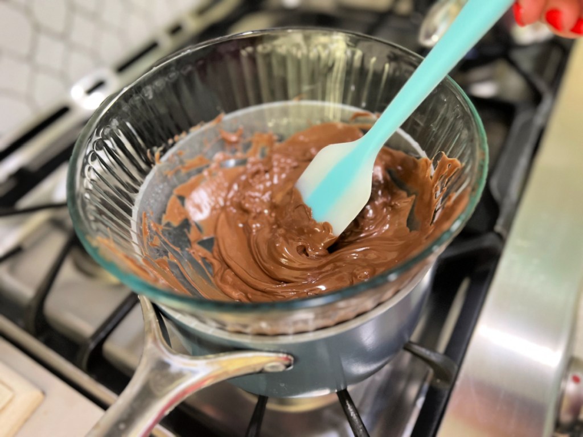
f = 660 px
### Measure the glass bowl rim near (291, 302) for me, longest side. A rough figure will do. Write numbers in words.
Nineteen centimetres.

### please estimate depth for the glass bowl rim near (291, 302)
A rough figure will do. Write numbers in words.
Twenty-nine centimetres.

